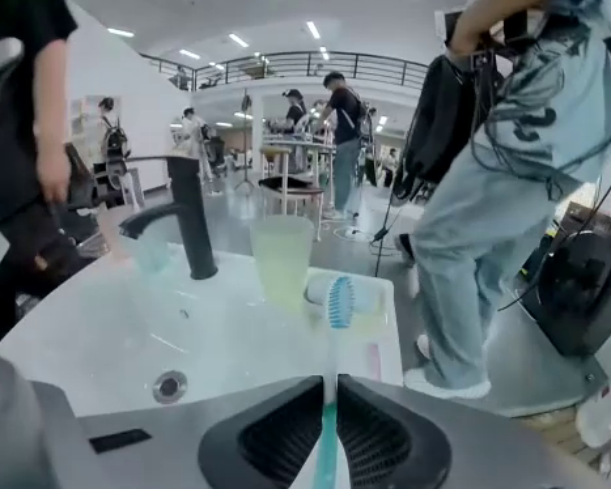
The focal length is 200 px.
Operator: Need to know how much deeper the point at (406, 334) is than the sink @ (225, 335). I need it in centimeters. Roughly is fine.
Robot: ~54 cm
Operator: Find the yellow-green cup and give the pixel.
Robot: (283, 256)
